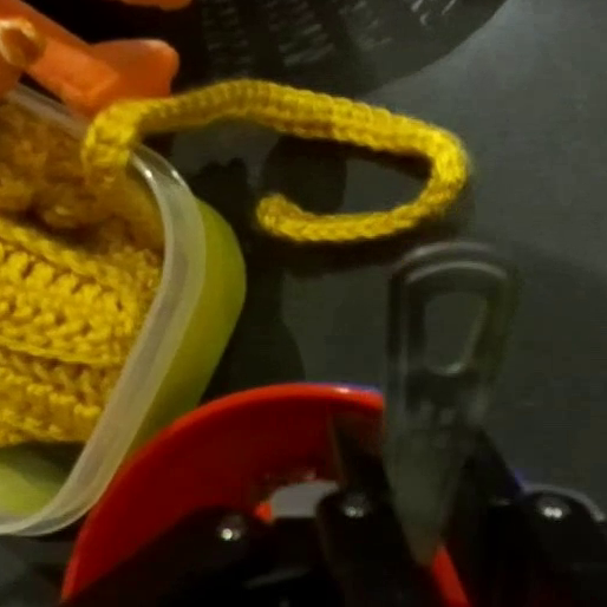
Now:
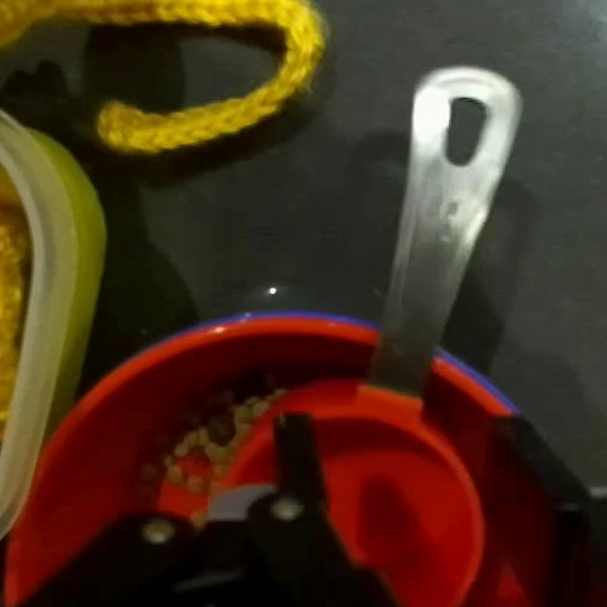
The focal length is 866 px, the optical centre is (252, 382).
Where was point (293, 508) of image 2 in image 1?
on the gripper
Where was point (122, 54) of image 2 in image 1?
[298, 163]
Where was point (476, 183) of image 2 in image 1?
moved
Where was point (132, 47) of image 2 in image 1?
[308, 159]
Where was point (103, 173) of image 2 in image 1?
[259, 256]
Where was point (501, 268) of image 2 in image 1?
[593, 411]
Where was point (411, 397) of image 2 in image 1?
moved
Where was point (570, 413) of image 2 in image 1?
out of view
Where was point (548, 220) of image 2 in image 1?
out of view
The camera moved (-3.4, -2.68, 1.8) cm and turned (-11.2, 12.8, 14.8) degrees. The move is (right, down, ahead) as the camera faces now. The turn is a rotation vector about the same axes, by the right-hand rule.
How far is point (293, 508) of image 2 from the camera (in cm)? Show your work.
Match in image 1: it moves with the camera, so can't triangulate
Depth by eye ≈ 12.7 cm
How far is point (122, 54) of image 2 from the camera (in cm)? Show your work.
Match in image 1: (298, 163)
Lens distortion: small
Corrected for the turn = (298, 163) rotated by (11.2, -12.8, -14.8) degrees = (14, -14)
Disparity in x = 14 - 122 = -108 px
Pixels from centre = 14 - 252 = -238 px
Depth = (focal length · move right - pixels from centre · move ahead) / disparity = (866 · (-3.4) - (-238) · 1.8) / (-108) = (-2944.4 - (-428.4)) / (-108) = -2516 / (-108) = 23.3 cm
